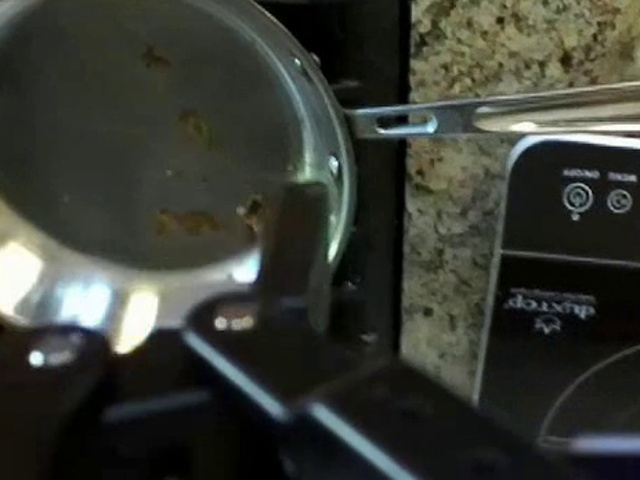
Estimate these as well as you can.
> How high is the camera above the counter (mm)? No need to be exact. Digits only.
549
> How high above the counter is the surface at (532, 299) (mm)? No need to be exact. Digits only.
58
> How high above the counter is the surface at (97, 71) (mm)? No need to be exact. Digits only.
36
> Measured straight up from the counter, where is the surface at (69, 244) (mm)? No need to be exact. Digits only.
43
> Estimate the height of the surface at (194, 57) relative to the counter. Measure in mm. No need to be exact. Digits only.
37
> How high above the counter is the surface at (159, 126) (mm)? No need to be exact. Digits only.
35
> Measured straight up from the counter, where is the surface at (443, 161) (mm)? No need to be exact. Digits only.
0
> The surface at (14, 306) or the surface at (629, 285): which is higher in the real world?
surface at (14, 306)
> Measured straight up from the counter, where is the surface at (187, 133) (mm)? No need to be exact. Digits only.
34
